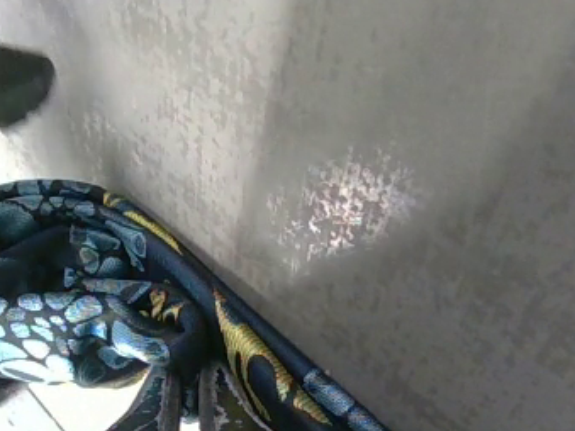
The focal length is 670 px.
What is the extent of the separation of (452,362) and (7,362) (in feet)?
0.294

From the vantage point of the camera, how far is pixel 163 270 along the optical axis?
132mm

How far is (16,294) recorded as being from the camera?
12.5cm

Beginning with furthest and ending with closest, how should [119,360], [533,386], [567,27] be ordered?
[119,360] → [533,386] → [567,27]

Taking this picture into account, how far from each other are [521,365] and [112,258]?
84 mm

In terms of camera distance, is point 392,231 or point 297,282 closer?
point 392,231

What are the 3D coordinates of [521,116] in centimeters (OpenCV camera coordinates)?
(2.3, -1.0, 6.9)

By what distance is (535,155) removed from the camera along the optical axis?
70mm

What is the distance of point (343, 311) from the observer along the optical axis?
0.106m

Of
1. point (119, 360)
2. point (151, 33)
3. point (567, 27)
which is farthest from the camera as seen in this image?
point (119, 360)

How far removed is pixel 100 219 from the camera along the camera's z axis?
5.41 inches

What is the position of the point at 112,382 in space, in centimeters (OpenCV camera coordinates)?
(-3.6, 3.5, 13.2)

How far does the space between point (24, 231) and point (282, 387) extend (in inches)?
2.62

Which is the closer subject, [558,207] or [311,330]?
[558,207]

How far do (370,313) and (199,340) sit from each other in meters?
0.040

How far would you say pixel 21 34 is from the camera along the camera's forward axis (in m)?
0.142

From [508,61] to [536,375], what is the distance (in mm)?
39

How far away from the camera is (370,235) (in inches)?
3.67

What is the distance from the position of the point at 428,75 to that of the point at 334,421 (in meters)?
0.066

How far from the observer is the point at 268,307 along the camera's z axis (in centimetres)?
12.2

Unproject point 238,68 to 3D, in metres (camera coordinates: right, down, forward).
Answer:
(-0.007, -0.021, 0.096)

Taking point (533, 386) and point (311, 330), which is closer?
point (533, 386)

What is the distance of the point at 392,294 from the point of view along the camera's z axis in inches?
3.78
